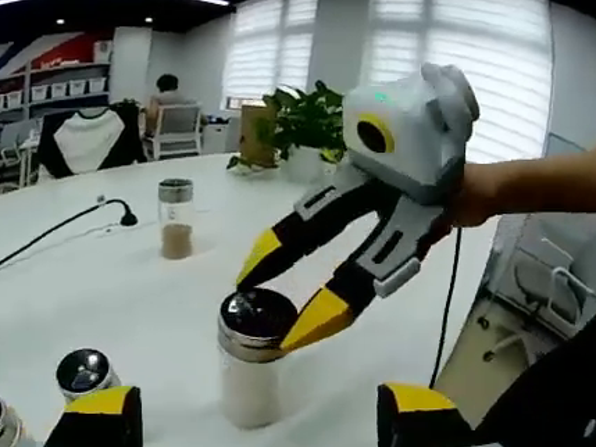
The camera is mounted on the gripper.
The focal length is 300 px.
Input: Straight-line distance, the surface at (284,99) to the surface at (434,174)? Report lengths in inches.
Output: 34.6 in.
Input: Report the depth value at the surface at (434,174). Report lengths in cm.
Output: 15.5 cm.
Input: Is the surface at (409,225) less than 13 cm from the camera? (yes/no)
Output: No.
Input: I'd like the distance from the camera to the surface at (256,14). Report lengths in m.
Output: 3.222 m.
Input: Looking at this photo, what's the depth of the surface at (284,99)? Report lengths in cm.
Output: 93.1 cm.
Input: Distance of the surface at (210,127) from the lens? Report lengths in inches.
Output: 120.4 in.
